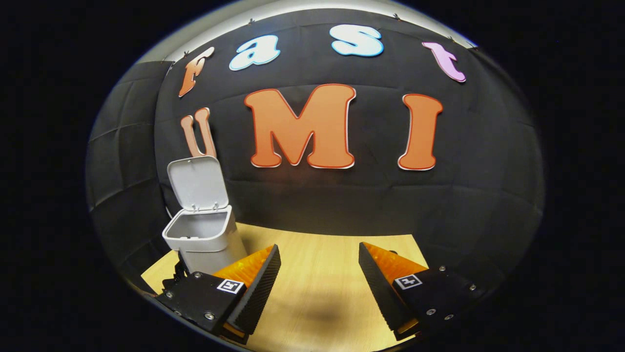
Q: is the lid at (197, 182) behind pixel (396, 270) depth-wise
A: yes
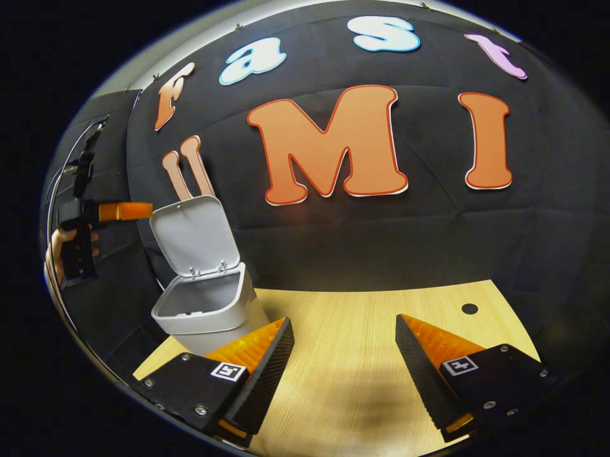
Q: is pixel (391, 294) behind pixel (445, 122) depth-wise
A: yes
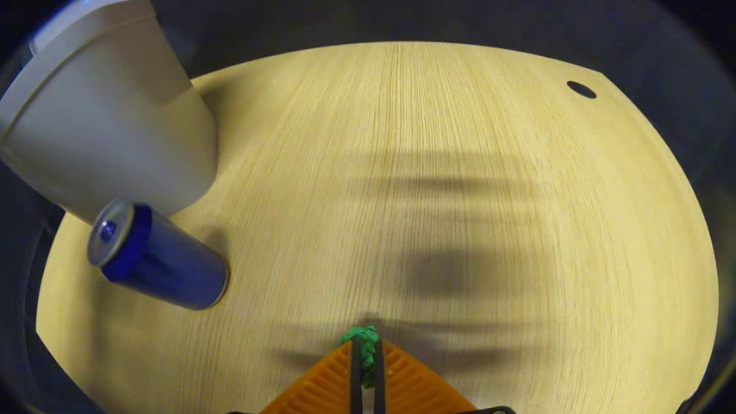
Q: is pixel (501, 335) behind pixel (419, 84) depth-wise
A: no
